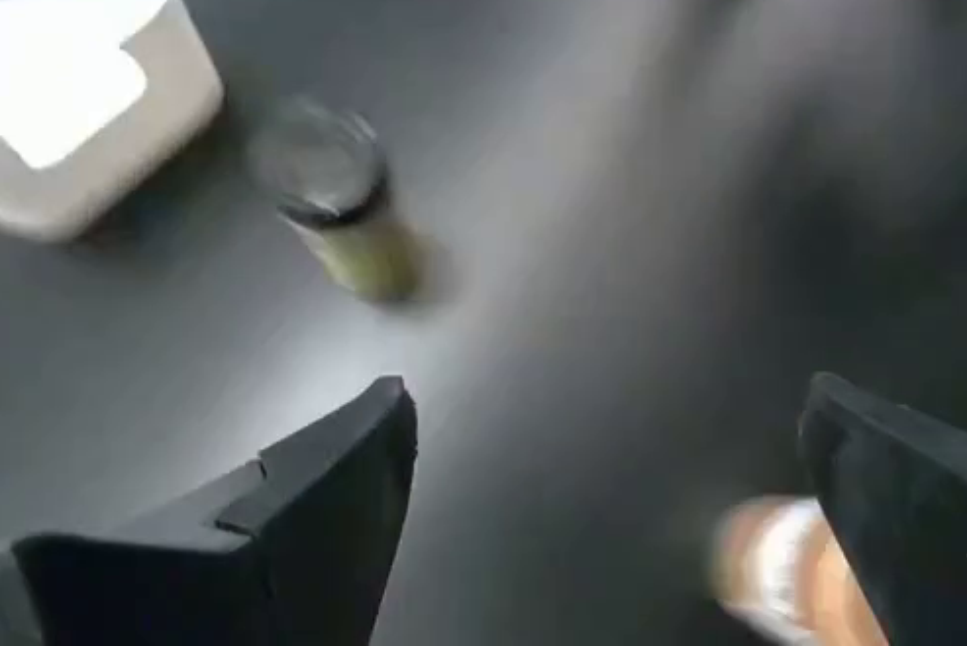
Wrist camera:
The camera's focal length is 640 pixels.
- how far left right up down to get on the tan-capped spice jar near (785, 584)
In centimetres, please.
- Right 7.4 cm, down 11.8 cm
- Given the gripper's current pointing direction, how far ahead of the fingertips is the tan-capped spice jar near (785, 584)? In centimetres, please.
- About 8.1 cm
